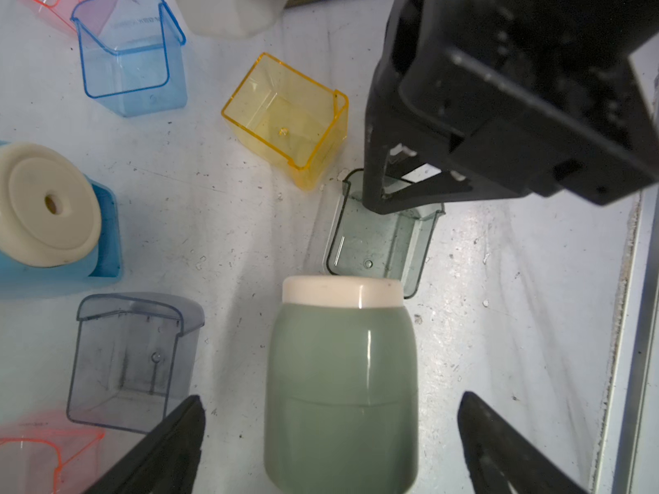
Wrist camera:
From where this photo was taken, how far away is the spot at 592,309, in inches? About 6.8in.
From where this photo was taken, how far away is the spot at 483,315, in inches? About 6.7in.
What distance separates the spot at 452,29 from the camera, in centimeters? About 5.6cm.
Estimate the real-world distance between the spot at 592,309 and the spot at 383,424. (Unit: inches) About 6.6in.
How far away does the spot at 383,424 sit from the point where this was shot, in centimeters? About 8.4cm.
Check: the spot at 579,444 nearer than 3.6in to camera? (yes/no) No.
